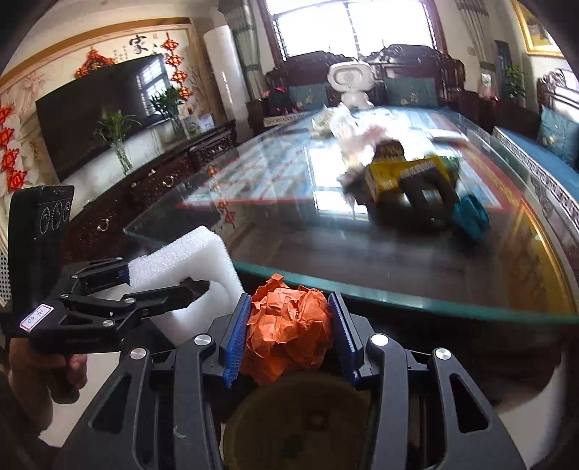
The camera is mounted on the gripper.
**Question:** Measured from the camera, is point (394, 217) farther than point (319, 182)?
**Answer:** no

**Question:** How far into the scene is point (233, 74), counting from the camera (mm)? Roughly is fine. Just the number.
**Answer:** 1972

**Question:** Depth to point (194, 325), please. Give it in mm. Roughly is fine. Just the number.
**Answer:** 155

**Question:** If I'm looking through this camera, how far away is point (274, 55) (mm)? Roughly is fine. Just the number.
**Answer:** 1925

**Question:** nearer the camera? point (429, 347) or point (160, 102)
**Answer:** point (429, 347)

